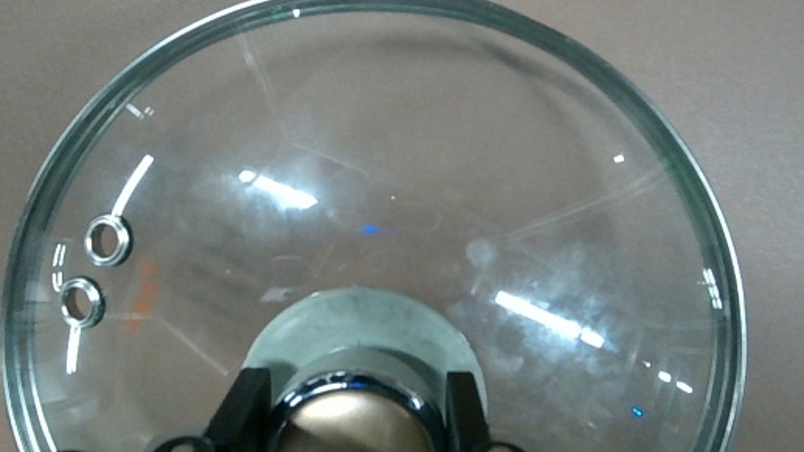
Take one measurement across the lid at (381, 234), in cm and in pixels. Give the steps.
Physical span: about 21.4 cm
Opposite edges: (24, 211), (733, 257)
Span in pixels = sqrt((733 - 24)^2 + (257 - 211)^2) = 710 px
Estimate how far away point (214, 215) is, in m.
0.203
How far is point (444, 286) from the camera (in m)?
0.205
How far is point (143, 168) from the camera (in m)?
0.196
